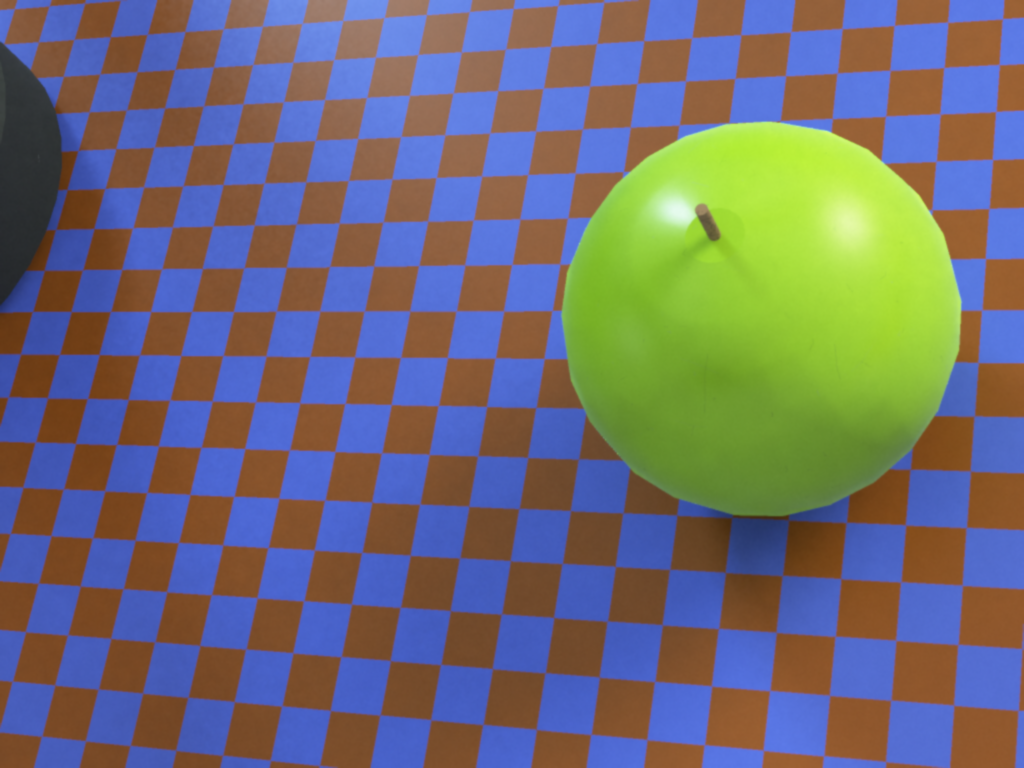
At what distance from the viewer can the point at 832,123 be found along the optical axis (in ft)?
1.39

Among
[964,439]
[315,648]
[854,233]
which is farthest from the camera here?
[315,648]

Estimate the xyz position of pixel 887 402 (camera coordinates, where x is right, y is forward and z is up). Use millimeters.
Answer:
(71, 336, -3)

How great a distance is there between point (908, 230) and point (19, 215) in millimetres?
250

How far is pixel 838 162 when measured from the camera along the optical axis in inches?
13.51

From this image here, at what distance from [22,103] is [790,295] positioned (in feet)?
0.82

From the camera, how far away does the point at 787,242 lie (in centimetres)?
33.1

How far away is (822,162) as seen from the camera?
1.120 ft

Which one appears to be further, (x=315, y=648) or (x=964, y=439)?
(x=315, y=648)

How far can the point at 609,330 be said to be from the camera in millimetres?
343

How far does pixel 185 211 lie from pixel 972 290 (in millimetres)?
210

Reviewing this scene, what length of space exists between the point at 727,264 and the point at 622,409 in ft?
0.12

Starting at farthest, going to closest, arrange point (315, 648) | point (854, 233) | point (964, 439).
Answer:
point (315, 648) → point (964, 439) → point (854, 233)

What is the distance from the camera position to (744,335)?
329mm

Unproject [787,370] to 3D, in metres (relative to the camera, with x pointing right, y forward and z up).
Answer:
(0.051, 0.329, 0.002)

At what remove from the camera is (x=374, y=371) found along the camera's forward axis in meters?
0.44

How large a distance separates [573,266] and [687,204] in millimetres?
31

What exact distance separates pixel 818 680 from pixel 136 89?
0.26 m

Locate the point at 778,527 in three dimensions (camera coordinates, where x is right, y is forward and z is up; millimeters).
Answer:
(58, 387, -31)

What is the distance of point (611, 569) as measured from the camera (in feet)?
1.30

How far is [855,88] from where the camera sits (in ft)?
1.39

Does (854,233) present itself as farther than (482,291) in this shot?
No
